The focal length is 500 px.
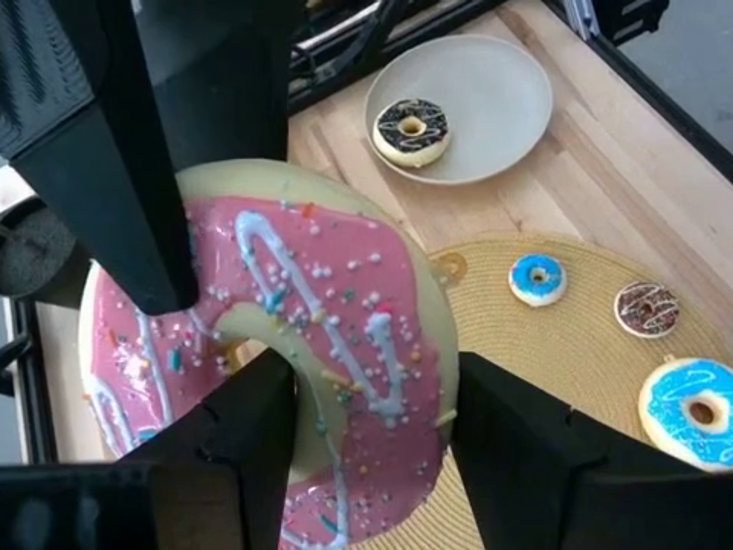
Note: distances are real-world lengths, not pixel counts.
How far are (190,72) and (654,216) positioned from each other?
48.8 centimetres

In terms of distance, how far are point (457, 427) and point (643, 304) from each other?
1.355ft

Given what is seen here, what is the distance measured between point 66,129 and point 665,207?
53.0 cm

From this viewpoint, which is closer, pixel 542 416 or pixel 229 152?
pixel 542 416

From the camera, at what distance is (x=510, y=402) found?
7.8 centimetres

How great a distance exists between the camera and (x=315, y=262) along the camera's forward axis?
8.0 cm

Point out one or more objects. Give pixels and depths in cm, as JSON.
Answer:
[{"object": "pink iced donut", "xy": [341, 307], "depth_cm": 8.1}]

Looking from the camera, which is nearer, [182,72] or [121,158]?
[121,158]

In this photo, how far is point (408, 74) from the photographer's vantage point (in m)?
0.575

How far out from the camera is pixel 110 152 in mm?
73

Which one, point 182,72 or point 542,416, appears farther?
point 182,72

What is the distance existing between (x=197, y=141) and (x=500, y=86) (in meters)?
0.520

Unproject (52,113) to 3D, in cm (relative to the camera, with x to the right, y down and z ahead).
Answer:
(-4.8, -2.5, 7.2)

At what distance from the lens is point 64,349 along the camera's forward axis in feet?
1.796

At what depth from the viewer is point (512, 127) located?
540 millimetres

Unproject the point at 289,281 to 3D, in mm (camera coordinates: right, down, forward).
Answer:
(-13, 1, 80)

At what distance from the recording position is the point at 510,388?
84 mm

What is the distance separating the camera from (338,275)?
0.263 ft
